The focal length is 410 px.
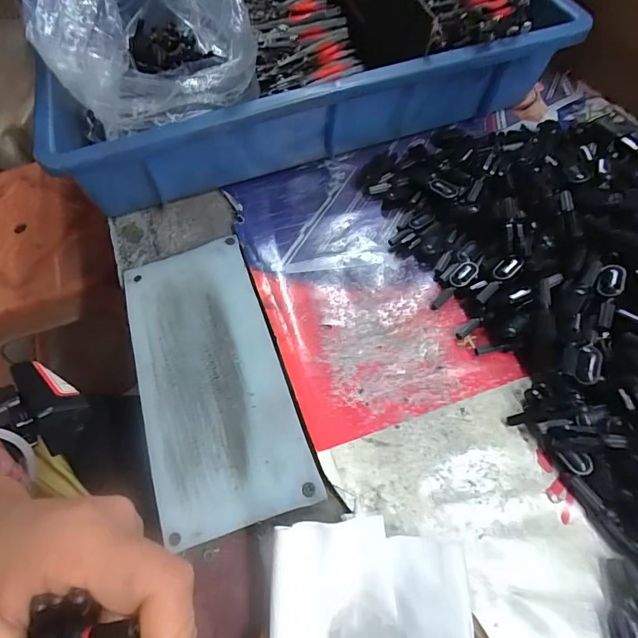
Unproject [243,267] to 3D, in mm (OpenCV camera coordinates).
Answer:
(-60, -40, 315)

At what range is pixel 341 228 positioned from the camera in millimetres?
341

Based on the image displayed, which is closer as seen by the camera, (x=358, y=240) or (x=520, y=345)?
(x=520, y=345)

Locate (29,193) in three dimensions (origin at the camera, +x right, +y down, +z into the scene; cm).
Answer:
(-46.5, -20.3, 60.9)

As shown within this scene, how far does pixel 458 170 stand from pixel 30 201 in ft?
2.05

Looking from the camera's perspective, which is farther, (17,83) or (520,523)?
(17,83)

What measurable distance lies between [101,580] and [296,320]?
0.20m

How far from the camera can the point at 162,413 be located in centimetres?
26.4

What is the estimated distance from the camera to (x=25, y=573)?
0.14 metres

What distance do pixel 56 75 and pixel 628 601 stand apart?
473 millimetres

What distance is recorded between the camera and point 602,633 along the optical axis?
0.764 feet

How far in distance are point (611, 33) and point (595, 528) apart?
401mm

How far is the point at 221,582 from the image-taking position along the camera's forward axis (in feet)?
0.76

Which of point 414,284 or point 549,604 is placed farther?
point 414,284

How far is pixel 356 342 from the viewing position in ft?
0.97

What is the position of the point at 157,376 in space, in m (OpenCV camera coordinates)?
(-0.111, 0.038, 0.275)

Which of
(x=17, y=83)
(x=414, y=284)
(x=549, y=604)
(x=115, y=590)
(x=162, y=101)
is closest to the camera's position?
(x=115, y=590)

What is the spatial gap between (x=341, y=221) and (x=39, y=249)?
1.553ft

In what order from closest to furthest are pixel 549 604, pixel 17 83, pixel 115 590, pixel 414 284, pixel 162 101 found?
pixel 115 590, pixel 549 604, pixel 162 101, pixel 414 284, pixel 17 83

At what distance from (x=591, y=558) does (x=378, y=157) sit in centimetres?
31.5

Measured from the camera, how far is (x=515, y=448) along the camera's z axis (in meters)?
0.27

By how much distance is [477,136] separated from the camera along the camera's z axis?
1.260ft

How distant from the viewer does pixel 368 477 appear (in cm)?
25.8
